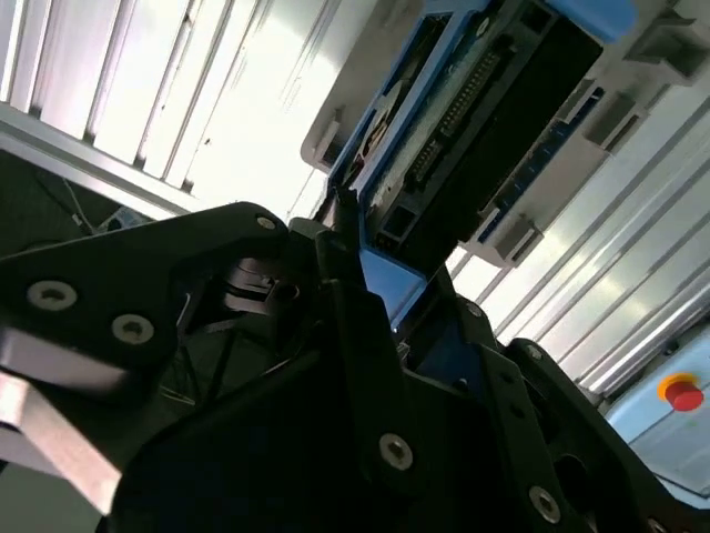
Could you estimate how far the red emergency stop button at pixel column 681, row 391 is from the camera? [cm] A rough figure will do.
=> about 41 centimeters
